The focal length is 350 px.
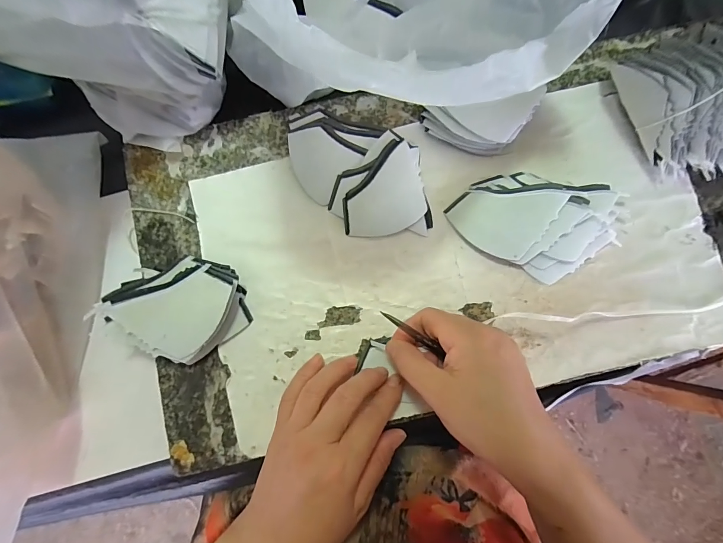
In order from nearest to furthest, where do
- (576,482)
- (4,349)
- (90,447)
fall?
(576,482) → (4,349) → (90,447)

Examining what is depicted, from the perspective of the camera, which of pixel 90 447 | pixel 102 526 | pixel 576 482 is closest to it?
pixel 576 482

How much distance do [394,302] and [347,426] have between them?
0.355 feet

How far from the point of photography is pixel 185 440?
0.958 ft

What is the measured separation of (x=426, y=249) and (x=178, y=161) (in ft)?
0.792

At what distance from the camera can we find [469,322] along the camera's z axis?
239 mm

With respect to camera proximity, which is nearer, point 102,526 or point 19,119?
point 19,119

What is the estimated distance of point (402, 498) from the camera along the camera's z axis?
325 millimetres

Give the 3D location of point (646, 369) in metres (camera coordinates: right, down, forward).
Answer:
(0.315, 0.109, 0.386)

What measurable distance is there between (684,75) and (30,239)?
0.528 metres

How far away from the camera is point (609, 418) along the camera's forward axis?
101.1cm

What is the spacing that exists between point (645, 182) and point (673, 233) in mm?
52

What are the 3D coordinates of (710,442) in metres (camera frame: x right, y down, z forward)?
(1.012, 0.496, 1.011)

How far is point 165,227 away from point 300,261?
0.413ft

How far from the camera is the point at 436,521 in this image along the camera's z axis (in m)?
0.312

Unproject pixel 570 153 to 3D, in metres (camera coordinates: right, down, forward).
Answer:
(0.195, -0.110, 0.325)

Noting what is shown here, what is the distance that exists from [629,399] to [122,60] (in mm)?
1338

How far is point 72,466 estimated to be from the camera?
1.029 feet

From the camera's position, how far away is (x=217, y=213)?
31.4cm

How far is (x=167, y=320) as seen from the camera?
0.279 meters

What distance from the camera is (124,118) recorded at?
0.304 m

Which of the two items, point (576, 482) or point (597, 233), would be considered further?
point (597, 233)

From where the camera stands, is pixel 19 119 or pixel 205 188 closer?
pixel 205 188
